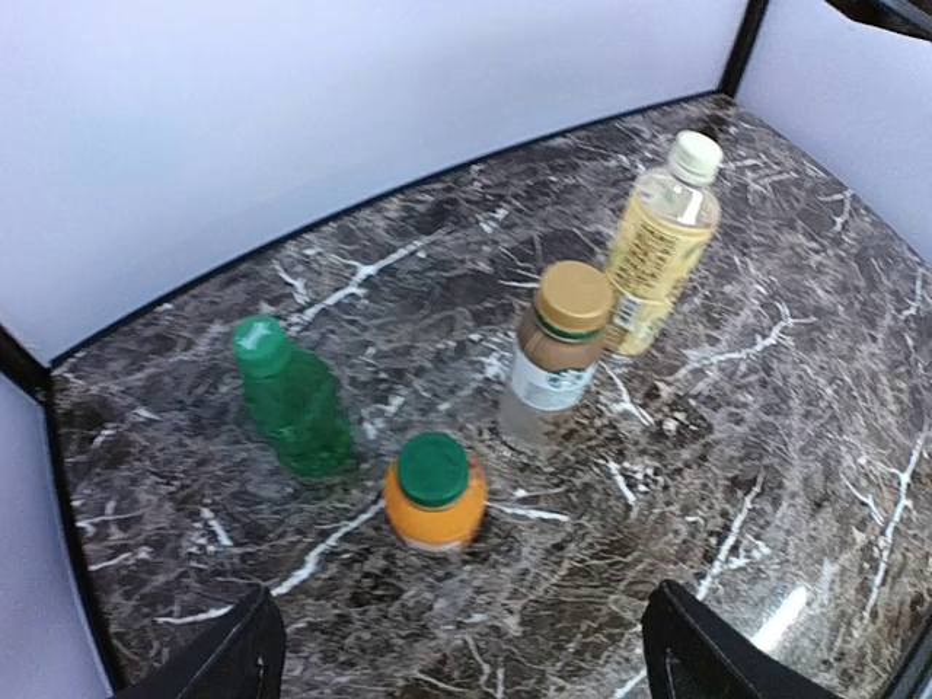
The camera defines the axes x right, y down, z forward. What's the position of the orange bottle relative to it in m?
[-0.010, 0.071, 0.251]
